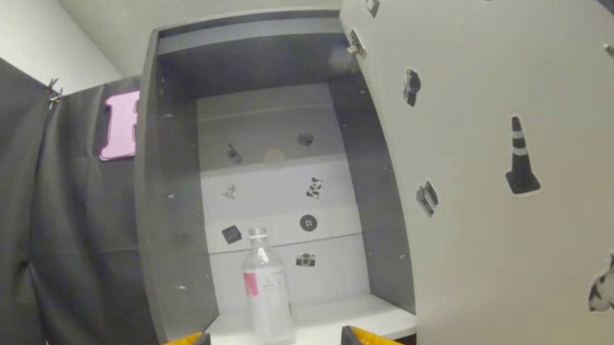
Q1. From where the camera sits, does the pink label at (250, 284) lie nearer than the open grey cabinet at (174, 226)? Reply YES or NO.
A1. YES

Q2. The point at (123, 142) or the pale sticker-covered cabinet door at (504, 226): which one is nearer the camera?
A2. the pale sticker-covered cabinet door at (504, 226)

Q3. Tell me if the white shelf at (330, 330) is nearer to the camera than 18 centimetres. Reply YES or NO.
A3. NO

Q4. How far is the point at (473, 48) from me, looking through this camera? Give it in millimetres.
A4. 179 millimetres

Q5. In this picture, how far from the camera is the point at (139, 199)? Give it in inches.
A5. 12.3 inches

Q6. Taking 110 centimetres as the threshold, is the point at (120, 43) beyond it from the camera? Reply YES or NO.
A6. YES

